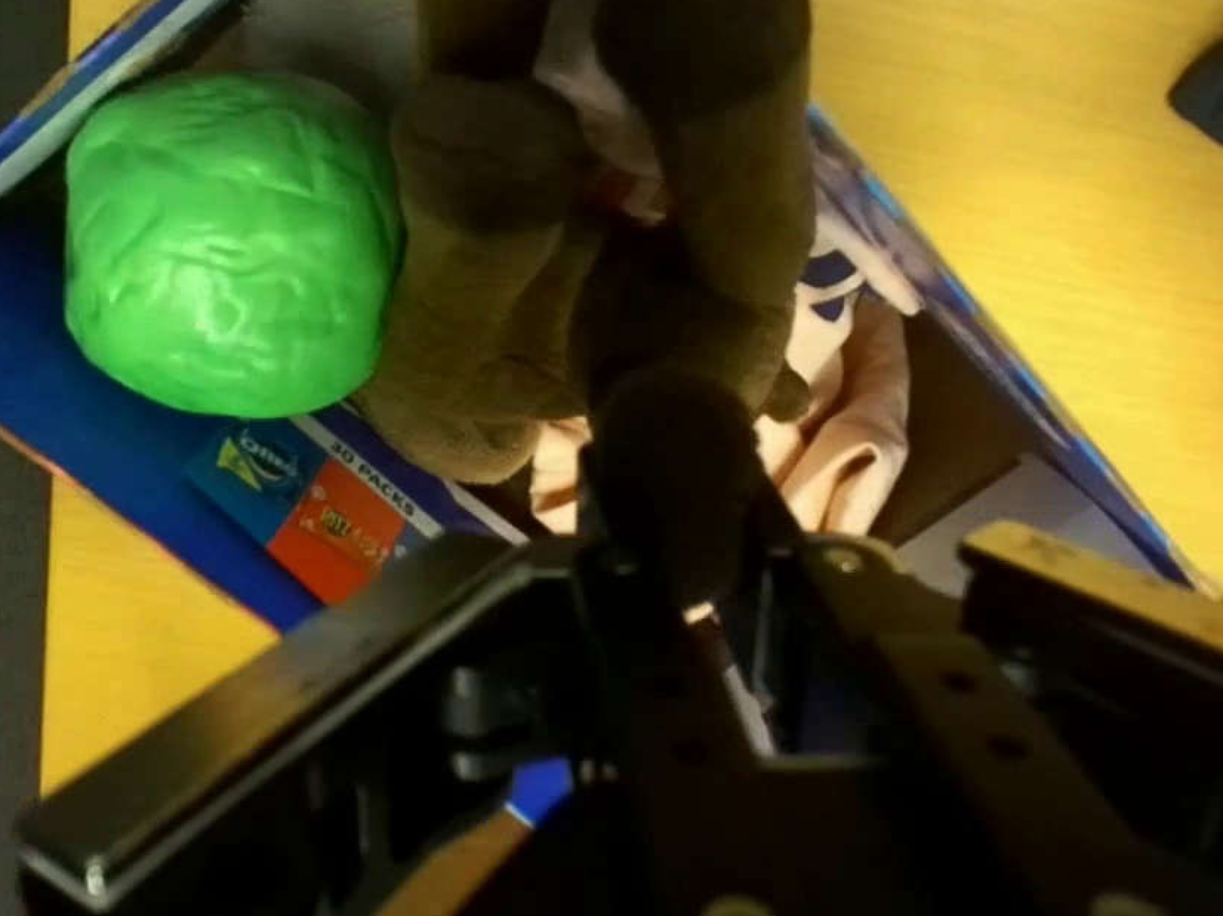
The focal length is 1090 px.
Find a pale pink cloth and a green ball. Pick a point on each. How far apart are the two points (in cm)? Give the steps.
Pale pink cloth: pixel (834, 455), depth ≈ 31.7 cm
Green ball: pixel (234, 222), depth ≈ 21.0 cm
Difference across the image ≈ 15.8 cm
Depth difference = 31.7 − 21.0 = 10.7 cm
Total distance = √(difference across the image² + depth difference²) = √(15.8² + 10.7²) = 19.1 cm
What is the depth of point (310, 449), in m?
0.28
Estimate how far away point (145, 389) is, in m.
0.23
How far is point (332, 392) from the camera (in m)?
0.23
